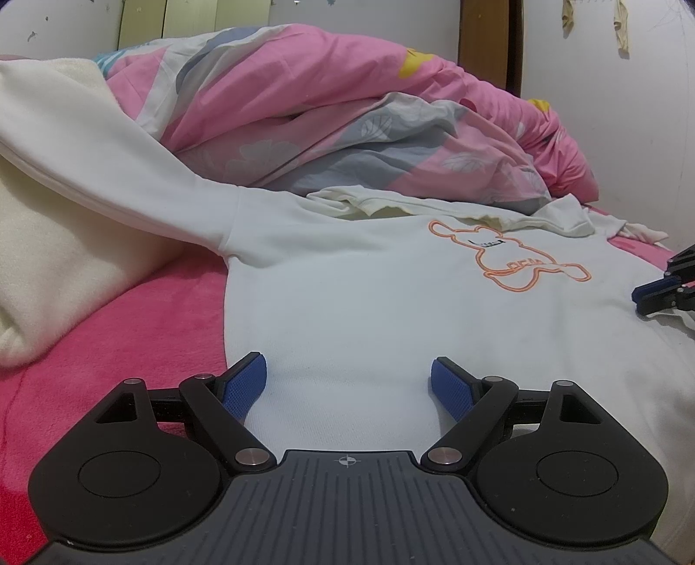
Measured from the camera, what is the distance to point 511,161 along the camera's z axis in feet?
1.484

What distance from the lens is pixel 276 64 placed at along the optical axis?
0.320 meters

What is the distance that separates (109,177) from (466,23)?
119.90 inches

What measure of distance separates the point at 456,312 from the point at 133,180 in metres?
0.278

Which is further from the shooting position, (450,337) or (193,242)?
(193,242)

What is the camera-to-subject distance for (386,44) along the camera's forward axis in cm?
41.2

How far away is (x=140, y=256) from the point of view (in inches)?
8.45

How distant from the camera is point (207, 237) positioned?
229mm

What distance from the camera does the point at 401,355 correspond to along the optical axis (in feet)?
0.519

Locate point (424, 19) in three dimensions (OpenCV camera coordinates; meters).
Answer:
(0.659, -2.318, 2.063)

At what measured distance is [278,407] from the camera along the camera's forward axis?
127 mm

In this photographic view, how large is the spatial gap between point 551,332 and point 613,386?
57 millimetres

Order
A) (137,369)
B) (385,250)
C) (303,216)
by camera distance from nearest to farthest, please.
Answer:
(137,369) < (385,250) < (303,216)

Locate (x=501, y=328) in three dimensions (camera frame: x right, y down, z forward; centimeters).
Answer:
(9.1, 2.7, 17.8)

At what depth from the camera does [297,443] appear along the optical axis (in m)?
0.111

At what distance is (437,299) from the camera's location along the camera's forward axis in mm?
208

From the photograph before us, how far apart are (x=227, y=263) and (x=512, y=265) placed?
0.792ft

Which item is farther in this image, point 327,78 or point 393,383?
point 327,78

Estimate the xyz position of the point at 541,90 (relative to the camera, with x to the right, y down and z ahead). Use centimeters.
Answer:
(121.3, -121.9, 149.0)

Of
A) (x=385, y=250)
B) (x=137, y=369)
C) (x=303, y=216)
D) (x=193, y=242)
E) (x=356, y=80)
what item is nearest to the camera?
(x=137, y=369)

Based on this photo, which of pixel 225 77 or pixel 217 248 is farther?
pixel 225 77

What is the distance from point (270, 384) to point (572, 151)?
3.087 ft

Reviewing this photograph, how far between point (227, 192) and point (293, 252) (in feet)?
0.364
